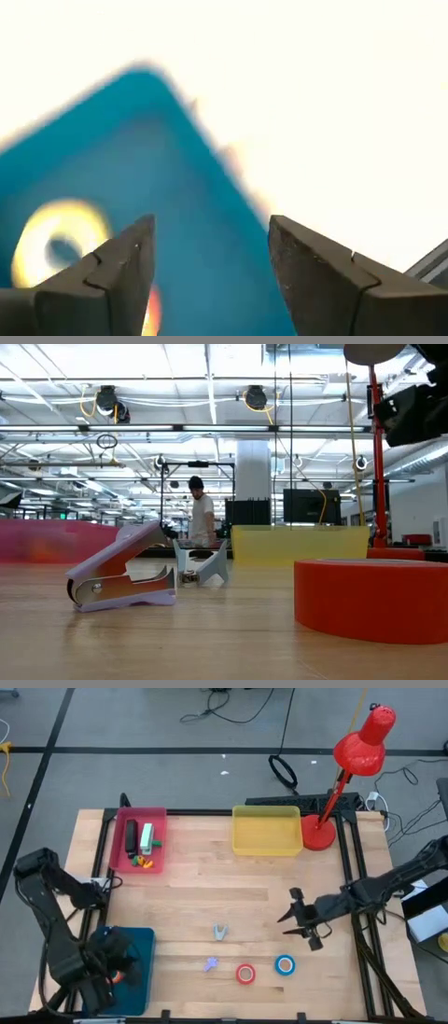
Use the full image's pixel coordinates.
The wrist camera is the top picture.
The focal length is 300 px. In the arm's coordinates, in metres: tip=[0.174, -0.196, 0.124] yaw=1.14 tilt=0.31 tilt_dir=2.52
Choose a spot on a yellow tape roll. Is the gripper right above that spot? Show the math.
Yellow tape roll: at (59, 245)
Spot straight below the gripper: (184, 186)
Gap right in the image: about -0.099 m
Gap up in the image: about -0.045 m
Image right, in the arm's axes = (cos(yaw), sin(yaw)) = (cos(1.14), sin(1.14)) = (0.418, 0.909)
Image up, in the arm's axes = (-sin(yaw), cos(yaw)) = (-0.909, 0.418)
Move = gap right * image right + gap up * image up = -0.099 * (0.418, 0.909) + (-0.045) * (-0.909, 0.418) = (0.000, -0.109) m
Goal = tip + move = (0.174, -0.196) + (0.000, -0.109) = (0.174, -0.305) m
Distance to move = sqrt(0.000^2 + (-0.109)^2) = 0.109 m
Lined up (within 0.02 m)? 0.109 >= 0.02, so no
